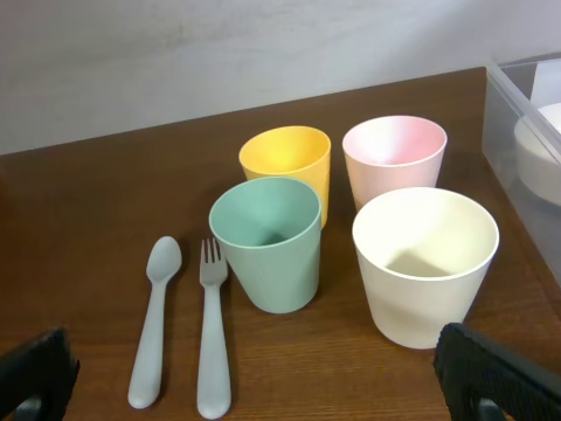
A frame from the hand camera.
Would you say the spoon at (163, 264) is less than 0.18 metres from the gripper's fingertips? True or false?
false

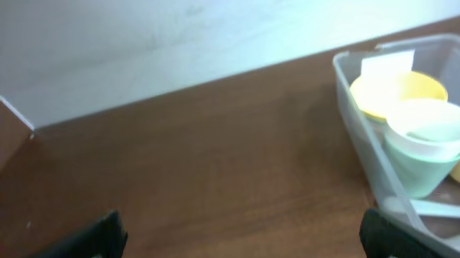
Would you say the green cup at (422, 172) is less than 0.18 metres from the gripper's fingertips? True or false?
false

